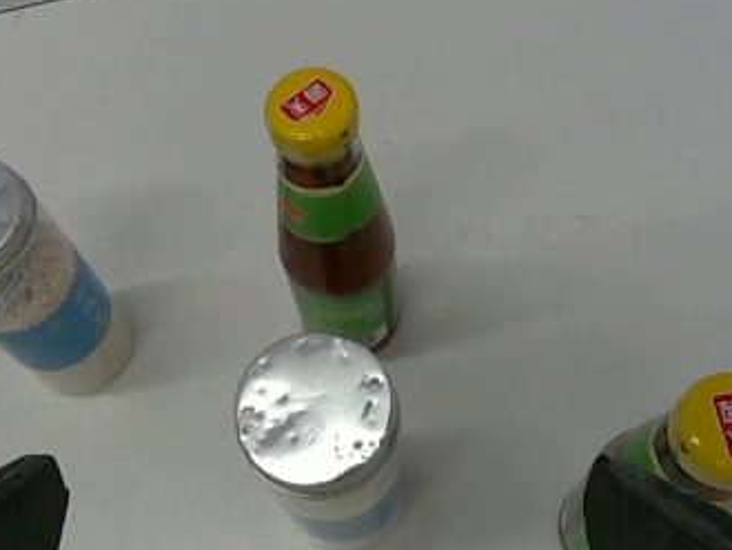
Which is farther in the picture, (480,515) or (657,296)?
(657,296)

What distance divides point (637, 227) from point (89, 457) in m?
0.32

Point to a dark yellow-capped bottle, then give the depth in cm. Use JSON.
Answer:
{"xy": [331, 200], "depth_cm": 33.4}

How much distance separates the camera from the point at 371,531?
1.249 feet

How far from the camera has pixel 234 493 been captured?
0.43 m

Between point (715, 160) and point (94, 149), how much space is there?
36.1cm

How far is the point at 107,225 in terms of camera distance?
0.51 meters

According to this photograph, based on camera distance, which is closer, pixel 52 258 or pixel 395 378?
pixel 52 258

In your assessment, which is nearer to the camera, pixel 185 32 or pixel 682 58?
pixel 682 58

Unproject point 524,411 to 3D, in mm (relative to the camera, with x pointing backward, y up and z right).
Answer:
(-445, -70, 80)

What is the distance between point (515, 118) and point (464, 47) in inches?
2.36

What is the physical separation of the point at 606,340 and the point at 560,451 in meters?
0.07

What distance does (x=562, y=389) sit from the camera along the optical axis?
44.9cm

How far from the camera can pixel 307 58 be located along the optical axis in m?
0.55

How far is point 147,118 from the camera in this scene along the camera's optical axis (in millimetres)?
540

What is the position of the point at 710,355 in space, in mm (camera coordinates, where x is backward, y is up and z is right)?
(-452, -42, 175)

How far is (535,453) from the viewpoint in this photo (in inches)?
17.13

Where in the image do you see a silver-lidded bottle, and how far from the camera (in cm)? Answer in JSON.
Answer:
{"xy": [316, 438], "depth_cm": 29.6}

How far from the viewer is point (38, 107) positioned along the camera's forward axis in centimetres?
55.0
